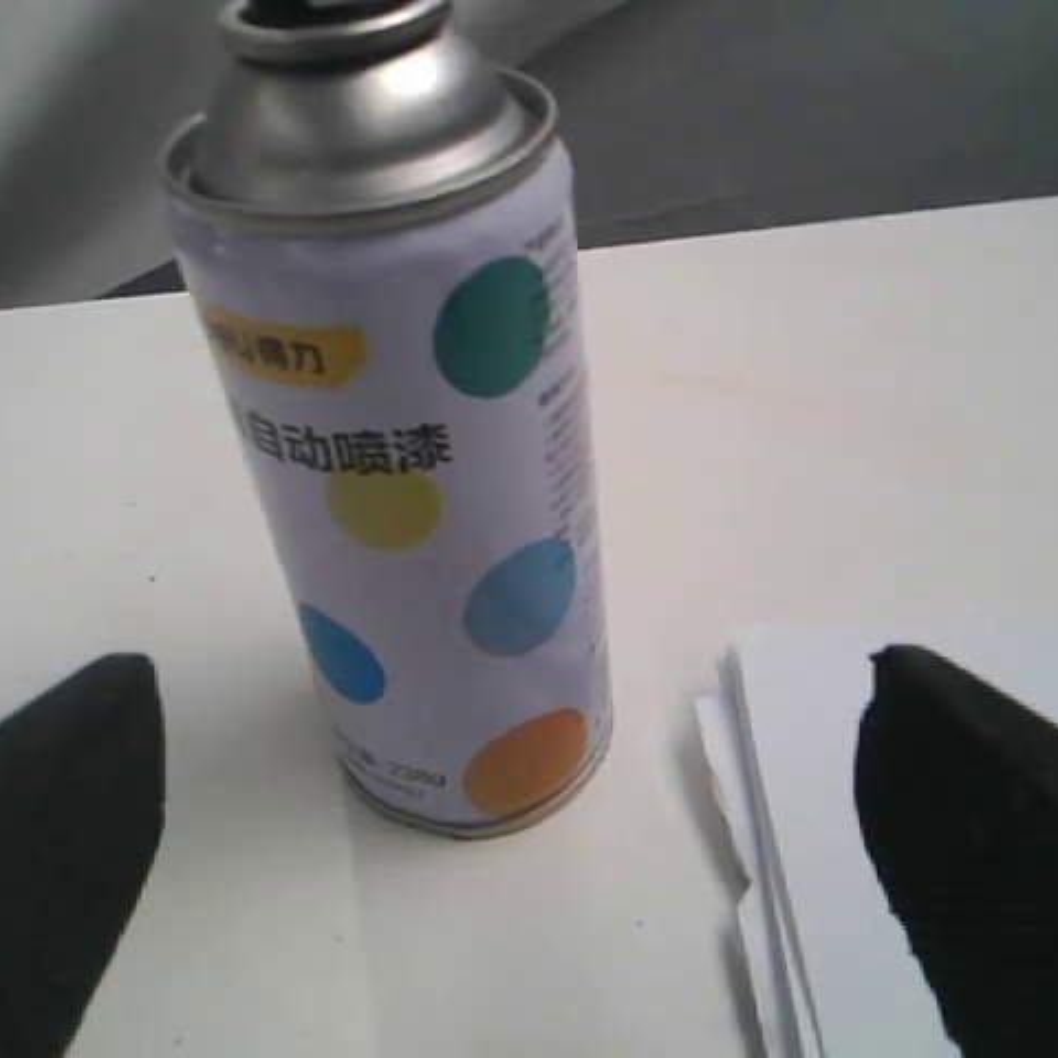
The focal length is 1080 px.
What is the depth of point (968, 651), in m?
0.233
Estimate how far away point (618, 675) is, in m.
0.241
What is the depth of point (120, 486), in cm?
31.5
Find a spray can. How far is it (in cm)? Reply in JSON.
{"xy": [400, 441], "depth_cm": 15.1}
